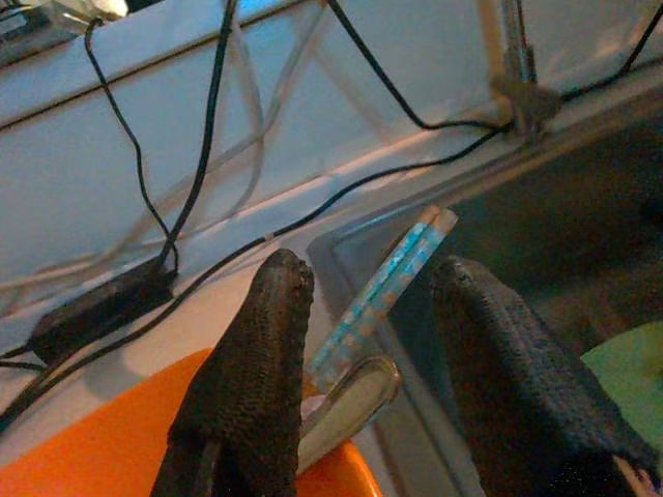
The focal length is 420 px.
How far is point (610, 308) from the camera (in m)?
0.416
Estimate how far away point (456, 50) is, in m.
0.433
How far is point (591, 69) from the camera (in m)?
0.481
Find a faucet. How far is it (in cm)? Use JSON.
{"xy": [535, 104], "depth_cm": 37.2}
